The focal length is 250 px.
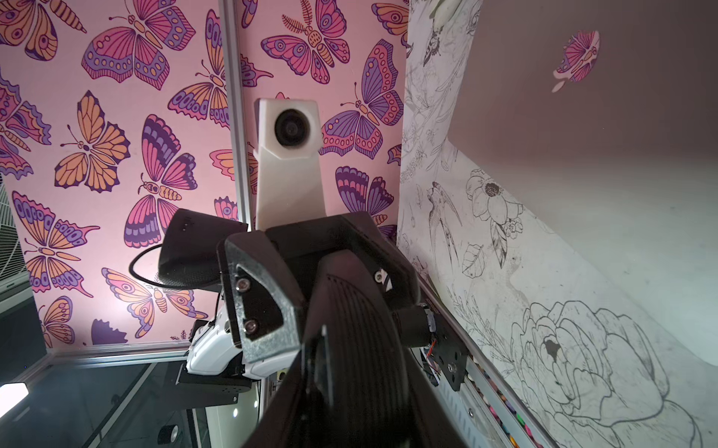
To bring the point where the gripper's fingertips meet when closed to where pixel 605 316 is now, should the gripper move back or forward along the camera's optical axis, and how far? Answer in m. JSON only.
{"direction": "forward", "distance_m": 0.082}

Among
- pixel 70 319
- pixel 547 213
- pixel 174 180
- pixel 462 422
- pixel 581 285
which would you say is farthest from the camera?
pixel 70 319

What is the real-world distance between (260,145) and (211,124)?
0.575 meters

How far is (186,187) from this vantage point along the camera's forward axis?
64.4 centimetres

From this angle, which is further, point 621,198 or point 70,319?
point 70,319

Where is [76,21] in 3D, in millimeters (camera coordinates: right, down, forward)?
(-593, -397, 540)

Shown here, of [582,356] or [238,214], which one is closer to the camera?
[582,356]

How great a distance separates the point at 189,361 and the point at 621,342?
1.536 ft

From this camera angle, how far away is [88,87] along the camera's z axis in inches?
22.46

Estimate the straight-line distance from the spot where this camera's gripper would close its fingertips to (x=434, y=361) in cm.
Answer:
39.2

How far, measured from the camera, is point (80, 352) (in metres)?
0.707

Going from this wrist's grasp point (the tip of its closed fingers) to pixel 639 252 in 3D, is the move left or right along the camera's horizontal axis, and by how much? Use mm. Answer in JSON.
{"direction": "right", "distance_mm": 173}

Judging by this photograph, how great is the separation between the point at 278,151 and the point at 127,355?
89.5 cm

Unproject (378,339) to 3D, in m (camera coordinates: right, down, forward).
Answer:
(0.007, 0.029, 0.065)

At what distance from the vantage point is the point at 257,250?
0.123 metres

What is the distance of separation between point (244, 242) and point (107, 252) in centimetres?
79.4

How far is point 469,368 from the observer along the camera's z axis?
13.39 inches

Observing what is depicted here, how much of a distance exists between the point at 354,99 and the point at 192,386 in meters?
0.632

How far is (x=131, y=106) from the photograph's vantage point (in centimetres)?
58.8

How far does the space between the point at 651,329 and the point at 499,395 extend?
18.2cm

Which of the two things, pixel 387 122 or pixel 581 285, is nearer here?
pixel 581 285

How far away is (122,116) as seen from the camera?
0.592 meters

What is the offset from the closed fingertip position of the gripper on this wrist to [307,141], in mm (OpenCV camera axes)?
(-30, -97, 66)

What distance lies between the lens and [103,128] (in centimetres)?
59.3

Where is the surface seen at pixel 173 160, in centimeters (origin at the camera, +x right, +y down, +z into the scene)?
(-44.4, -13.6, 62.5)

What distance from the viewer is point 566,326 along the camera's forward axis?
8.06 inches

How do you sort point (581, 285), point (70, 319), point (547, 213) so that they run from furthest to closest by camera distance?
point (70, 319) → point (547, 213) → point (581, 285)
